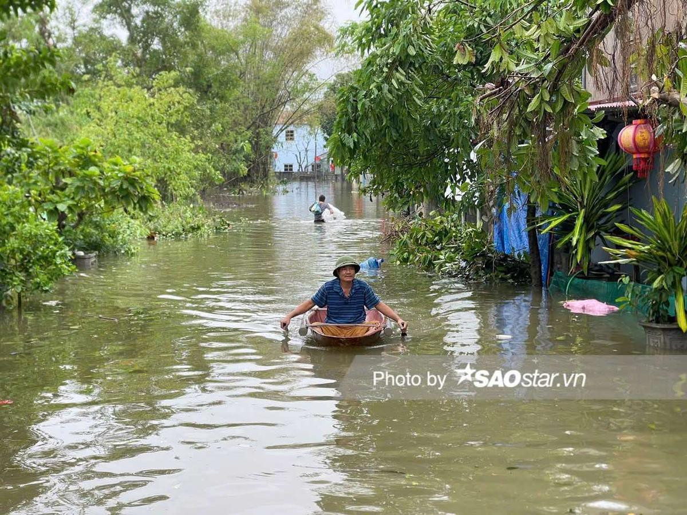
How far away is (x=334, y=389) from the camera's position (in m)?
8.95

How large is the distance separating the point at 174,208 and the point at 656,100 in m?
24.1

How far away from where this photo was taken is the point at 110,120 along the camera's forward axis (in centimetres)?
2861

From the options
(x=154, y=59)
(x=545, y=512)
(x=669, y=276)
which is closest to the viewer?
(x=545, y=512)

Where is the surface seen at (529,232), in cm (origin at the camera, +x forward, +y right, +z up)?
(1479, 341, 46)

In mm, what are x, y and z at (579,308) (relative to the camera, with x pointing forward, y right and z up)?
(13000, 3796, -826)

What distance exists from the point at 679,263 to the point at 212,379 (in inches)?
227

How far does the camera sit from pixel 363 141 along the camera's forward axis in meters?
14.2

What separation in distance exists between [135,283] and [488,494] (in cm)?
1272

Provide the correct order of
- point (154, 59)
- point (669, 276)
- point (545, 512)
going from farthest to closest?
point (154, 59), point (669, 276), point (545, 512)

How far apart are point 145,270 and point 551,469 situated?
1448 centimetres

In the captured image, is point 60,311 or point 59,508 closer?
point 59,508

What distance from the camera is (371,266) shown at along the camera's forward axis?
742 inches

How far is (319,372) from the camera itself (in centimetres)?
977

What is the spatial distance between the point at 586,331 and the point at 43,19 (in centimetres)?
1136

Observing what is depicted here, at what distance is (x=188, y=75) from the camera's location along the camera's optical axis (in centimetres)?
4706

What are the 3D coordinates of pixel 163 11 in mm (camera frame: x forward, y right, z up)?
(45906, -10244, 14023)

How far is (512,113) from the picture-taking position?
24.8ft

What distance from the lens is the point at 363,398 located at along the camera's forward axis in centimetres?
852

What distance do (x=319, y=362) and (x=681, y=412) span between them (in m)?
4.36

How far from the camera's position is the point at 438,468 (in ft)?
20.8

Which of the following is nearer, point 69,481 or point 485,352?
point 69,481

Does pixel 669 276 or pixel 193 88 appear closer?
pixel 669 276
